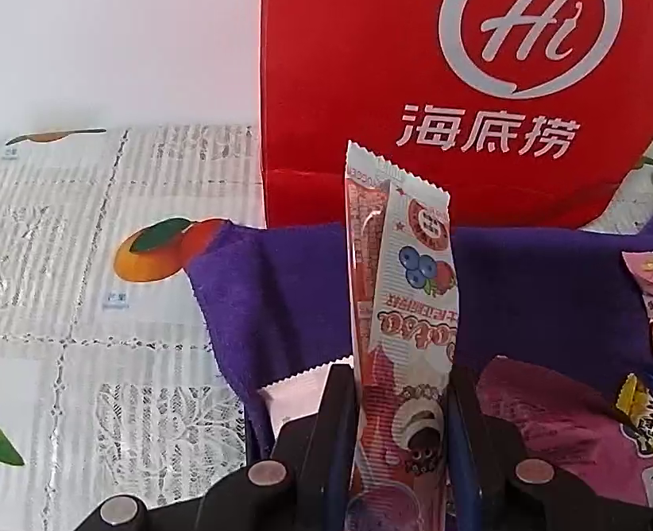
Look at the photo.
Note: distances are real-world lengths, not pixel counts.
**How far does point (x=434, y=282) sit from point (x=407, y=257)?**
0.9 centimetres

**How far does point (x=477, y=313) sit from point (x=365, y=142)?**
11.2 centimetres

**How far does point (x=508, y=325) sit from point (x=524, y=353)?**
1.9 centimetres

**What's the distance to point (x=477, y=313) from the camera position?**
26.1 centimetres

**Depth to point (x=329, y=277), please.**
25.0 centimetres

**Point (x=407, y=257) — depth?**
11.3 centimetres

**Point (x=508, y=325) is how far from the camera?**
25.9 centimetres

**does point (x=434, y=282) sit further than 5 centimetres away from the lens**
Yes

